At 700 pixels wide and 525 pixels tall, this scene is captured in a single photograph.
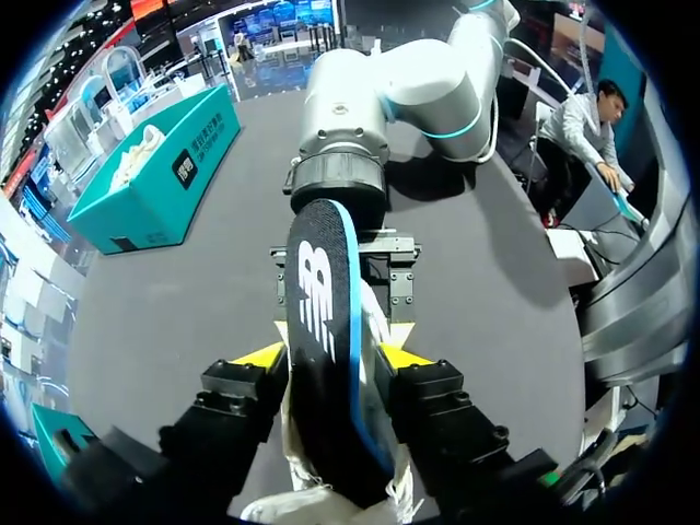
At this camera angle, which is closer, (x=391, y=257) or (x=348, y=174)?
(x=348, y=174)

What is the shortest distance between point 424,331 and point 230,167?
17.39 inches

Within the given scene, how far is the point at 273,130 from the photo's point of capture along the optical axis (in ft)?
1.511

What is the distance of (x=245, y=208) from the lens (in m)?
0.335

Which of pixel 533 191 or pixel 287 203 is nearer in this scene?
pixel 287 203

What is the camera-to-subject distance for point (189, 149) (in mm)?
301

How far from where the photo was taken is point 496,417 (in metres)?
0.168

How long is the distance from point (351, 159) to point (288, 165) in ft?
0.923

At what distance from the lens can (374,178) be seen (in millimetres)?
142

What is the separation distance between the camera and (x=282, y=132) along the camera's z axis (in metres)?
0.450

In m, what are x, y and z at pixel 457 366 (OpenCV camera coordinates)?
(0.123, 0.112, 0.205)

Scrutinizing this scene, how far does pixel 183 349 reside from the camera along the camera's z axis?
0.228 metres

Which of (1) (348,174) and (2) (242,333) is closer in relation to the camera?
(1) (348,174)

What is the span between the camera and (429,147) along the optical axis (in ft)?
1.292

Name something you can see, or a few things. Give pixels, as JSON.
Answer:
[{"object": "insole", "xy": [326, 327]}]

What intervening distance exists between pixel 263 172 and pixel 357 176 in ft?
1.001

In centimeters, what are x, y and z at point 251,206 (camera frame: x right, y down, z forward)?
(-14.3, -8.7, 33.7)

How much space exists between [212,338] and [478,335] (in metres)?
0.310
